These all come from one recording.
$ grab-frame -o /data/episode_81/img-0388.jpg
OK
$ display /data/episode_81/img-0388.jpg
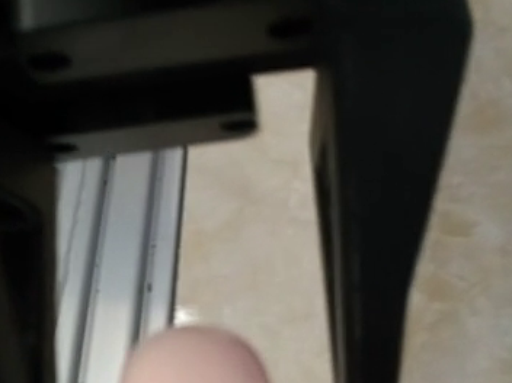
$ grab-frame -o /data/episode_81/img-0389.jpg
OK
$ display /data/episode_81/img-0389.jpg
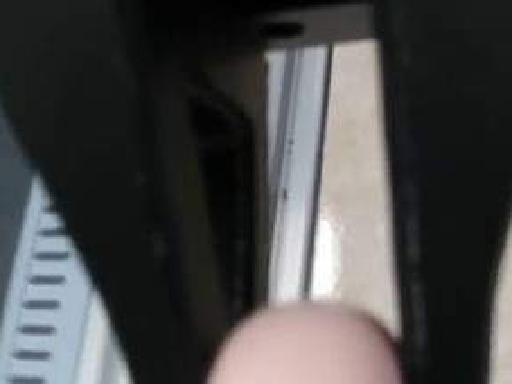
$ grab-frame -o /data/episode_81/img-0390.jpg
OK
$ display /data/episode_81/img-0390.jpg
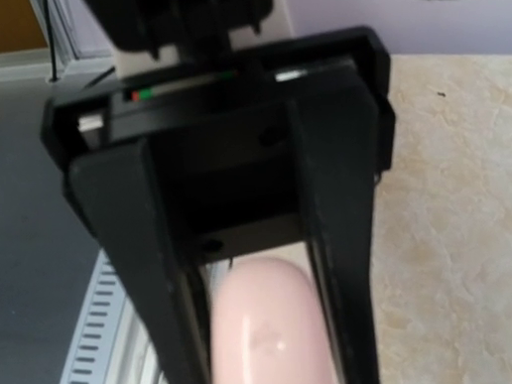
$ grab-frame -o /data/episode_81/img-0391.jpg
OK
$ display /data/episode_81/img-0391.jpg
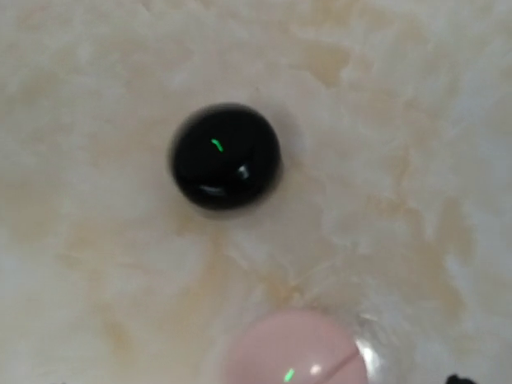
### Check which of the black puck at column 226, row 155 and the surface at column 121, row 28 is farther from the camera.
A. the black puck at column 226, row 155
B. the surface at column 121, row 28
B

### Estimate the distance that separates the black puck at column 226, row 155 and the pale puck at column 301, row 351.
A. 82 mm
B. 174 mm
A

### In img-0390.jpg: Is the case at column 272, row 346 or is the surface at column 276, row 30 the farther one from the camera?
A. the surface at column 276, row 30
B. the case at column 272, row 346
A

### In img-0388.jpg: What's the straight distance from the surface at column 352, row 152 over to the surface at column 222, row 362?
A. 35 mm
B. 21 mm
A

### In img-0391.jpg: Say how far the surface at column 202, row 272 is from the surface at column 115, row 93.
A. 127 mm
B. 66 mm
A

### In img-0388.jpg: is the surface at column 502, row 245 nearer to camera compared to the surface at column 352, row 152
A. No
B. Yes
A

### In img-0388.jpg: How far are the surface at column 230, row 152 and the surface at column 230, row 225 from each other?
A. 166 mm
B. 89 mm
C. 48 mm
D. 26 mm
C

